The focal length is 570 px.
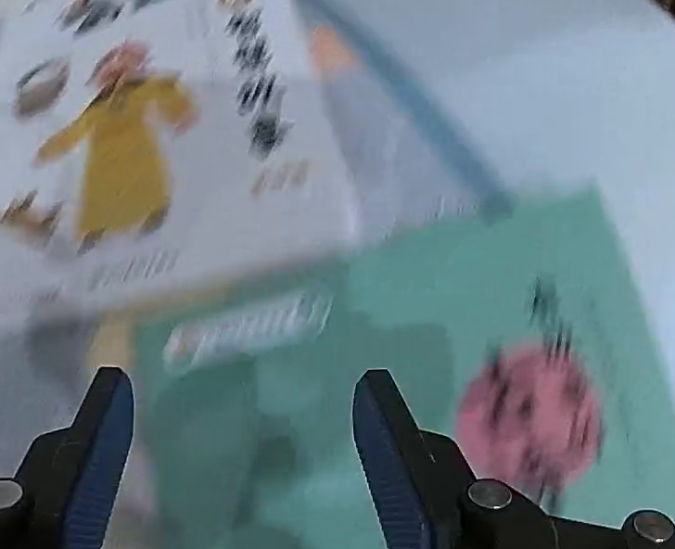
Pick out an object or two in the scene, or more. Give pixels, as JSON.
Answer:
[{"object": "mint-green picture book", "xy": [423, 409]}]

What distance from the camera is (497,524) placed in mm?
77

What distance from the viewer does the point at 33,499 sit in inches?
2.89

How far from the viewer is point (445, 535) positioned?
7.7 centimetres

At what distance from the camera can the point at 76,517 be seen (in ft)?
0.250

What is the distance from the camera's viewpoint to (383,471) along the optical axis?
0.329 feet

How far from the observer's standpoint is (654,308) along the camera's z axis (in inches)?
7.37

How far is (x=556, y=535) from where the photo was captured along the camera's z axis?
74 mm

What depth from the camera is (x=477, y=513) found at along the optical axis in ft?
0.262
